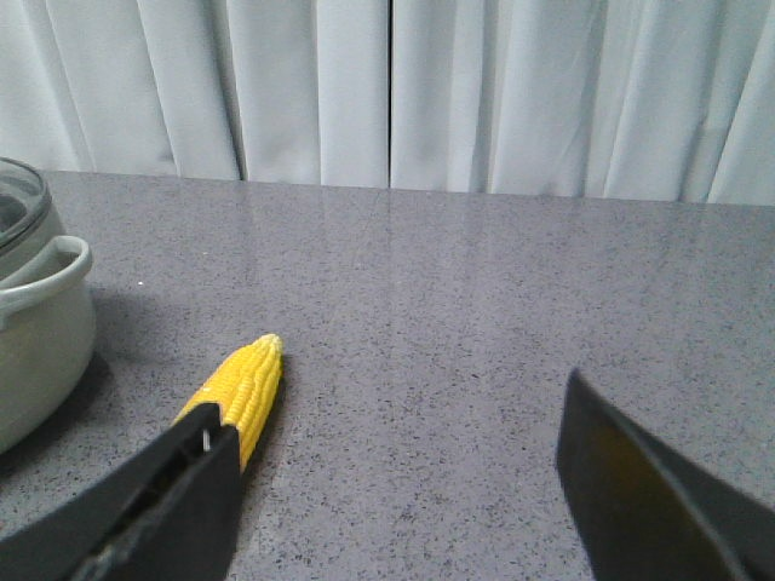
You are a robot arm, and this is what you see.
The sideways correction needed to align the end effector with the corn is 0.093 m to the left.
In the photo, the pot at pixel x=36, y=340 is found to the left of the gripper.
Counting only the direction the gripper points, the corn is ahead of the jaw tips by 0.229 m.
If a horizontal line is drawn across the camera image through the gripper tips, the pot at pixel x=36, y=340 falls above it.
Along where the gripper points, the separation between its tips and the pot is 0.228 m.
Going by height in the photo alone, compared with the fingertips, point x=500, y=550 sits lower.
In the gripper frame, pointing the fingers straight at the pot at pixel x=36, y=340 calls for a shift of 0.215 m to the left and 0.093 m down.
